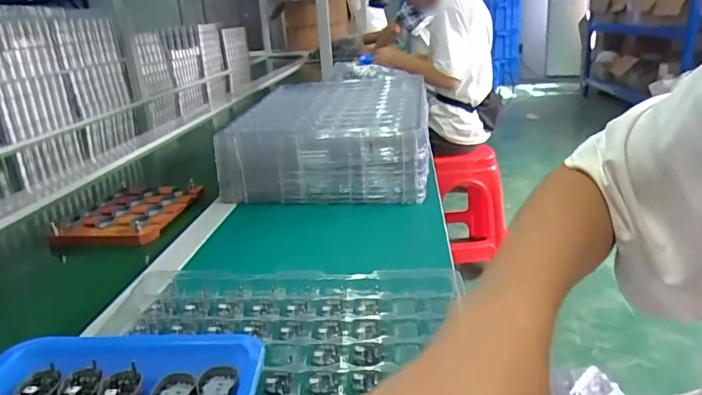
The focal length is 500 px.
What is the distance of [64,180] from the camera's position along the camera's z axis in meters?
1.425

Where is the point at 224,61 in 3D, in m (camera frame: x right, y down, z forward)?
(-0.695, -0.745, 2.725)

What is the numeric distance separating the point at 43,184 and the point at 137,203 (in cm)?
80.6

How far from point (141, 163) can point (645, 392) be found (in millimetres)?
1406

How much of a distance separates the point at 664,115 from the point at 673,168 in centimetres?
3.5

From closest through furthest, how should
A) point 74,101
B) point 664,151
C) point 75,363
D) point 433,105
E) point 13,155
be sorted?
1. point 664,151
2. point 75,363
3. point 13,155
4. point 74,101
5. point 433,105

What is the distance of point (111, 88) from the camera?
1659 millimetres

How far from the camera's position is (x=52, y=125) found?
1.408 meters

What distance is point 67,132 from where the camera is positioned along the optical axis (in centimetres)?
142.5

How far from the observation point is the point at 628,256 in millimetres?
336

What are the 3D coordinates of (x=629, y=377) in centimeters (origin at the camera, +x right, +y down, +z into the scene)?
(76.3, 49.1, 136.0)

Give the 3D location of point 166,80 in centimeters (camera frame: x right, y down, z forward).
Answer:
(-75.9, -47.9, 203.9)

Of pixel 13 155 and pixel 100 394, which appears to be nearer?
pixel 100 394

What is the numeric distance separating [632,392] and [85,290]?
1408 mm

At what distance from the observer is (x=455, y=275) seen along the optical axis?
0.448 metres

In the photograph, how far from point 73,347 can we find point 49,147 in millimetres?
1234

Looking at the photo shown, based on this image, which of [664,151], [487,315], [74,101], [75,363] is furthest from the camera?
[74,101]

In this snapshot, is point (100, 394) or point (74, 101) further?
point (74, 101)

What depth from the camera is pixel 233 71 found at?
281.2 cm

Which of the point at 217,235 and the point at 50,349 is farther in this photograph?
the point at 217,235

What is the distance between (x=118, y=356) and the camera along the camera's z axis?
1.089ft

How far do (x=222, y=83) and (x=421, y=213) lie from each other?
2231 mm

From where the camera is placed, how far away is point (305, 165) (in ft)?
2.280
